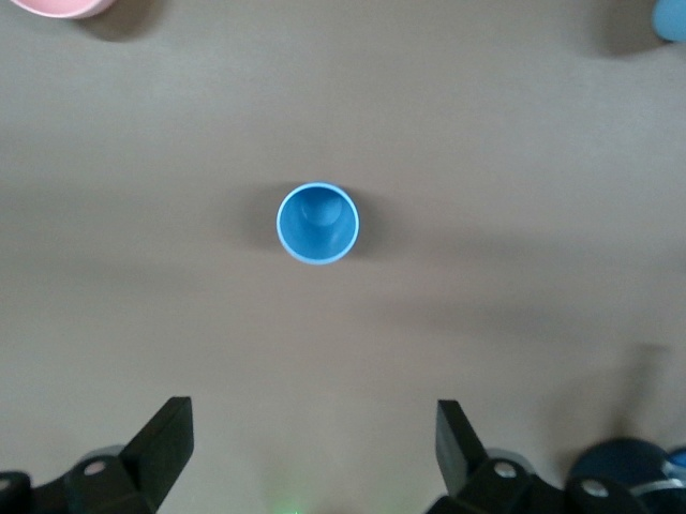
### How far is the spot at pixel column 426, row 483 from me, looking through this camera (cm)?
62.6 centimeters

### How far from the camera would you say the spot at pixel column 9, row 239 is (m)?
0.518 meters

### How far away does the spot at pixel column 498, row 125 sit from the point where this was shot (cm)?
46.8 centimeters

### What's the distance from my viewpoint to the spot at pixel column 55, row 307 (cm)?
54.5 centimeters

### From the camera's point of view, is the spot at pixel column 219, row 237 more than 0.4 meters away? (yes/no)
Yes

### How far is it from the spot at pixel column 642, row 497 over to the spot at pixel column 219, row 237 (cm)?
62.5 centimeters

